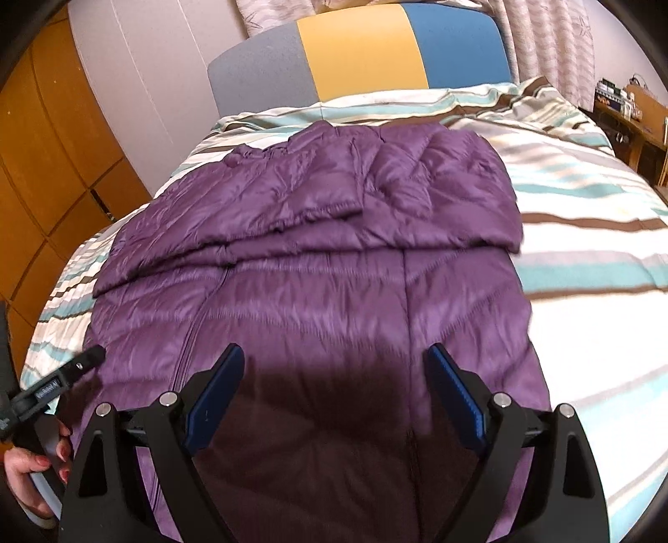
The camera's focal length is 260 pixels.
Say how much deeper pixel x=297, y=287 sits than pixel x=186, y=401.
A. 3.7 inches B. 2.3 inches
A.
Pixel x=270, y=285 vs pixel x=324, y=387: is the first one farther from the camera?
A. No B. Yes
B.
Say whether pixel x=373, y=195 sits closer to the lens than pixel x=263, y=361 does.
A. Yes B. No
B.
Range to pixel x=218, y=463?
A. 3.8 inches B. 2.2 inches
A.
